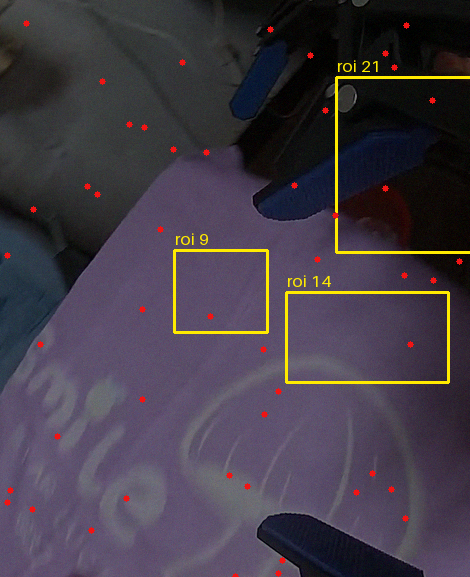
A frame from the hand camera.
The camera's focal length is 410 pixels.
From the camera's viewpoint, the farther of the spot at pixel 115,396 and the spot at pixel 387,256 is the spot at pixel 115,396.
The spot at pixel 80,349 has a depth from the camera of 334mm.
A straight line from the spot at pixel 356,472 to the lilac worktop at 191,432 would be 113mm long.
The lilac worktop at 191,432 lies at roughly 257mm from the camera.
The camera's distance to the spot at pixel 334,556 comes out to 77mm.
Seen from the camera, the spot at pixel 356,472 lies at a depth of 200mm.
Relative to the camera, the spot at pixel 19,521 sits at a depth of 287mm.
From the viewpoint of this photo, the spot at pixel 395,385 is 212mm away.
